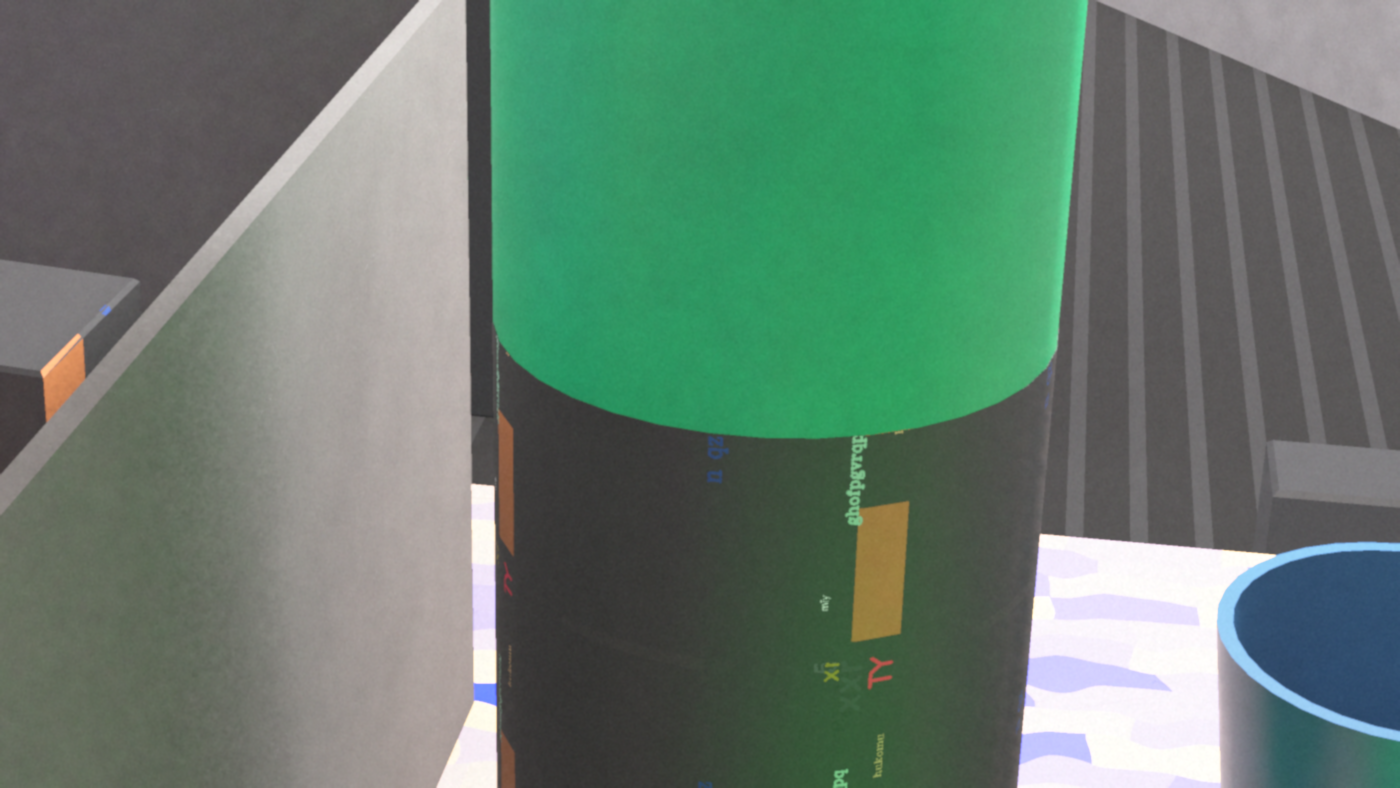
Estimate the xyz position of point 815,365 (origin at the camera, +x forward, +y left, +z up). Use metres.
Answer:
(0.369, -0.016, 0.004)

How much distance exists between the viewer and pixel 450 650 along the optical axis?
570 millimetres

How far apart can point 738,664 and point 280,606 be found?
0.09m

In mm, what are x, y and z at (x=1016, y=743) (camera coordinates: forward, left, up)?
(428, -51, -57)

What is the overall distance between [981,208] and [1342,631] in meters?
0.17

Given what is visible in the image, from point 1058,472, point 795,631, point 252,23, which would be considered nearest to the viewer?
point 795,631

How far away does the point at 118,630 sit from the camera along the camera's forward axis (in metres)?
0.36

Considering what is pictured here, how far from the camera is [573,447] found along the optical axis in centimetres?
38.7

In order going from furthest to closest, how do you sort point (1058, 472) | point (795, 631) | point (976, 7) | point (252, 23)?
point (1058, 472)
point (252, 23)
point (795, 631)
point (976, 7)

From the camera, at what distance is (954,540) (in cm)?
39.0

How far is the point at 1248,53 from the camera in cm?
361.5

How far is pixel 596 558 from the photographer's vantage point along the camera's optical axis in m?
0.39

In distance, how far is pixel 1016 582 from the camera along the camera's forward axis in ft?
1.34

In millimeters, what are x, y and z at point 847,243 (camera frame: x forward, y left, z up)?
(362, -20, 21)

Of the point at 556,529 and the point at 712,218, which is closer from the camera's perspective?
the point at 712,218

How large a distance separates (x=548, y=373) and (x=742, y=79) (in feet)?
0.20

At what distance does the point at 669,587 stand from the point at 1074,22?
0.10 m

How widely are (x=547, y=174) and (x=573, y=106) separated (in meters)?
0.01

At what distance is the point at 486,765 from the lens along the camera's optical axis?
57.7 cm

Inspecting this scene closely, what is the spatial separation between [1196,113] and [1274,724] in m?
3.05

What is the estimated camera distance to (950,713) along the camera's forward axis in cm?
40.4

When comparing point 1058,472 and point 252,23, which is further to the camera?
point 1058,472
